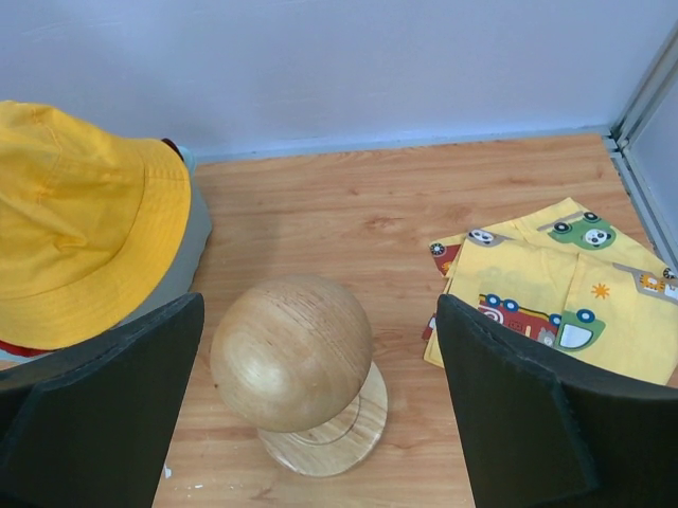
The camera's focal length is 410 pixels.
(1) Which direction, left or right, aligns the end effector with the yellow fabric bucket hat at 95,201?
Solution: left
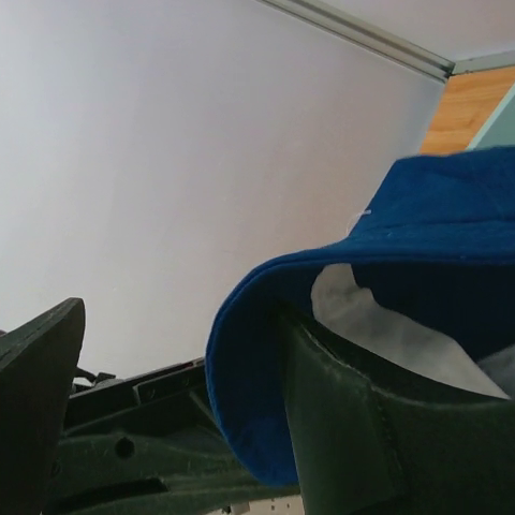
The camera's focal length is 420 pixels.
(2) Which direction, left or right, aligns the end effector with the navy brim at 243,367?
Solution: right
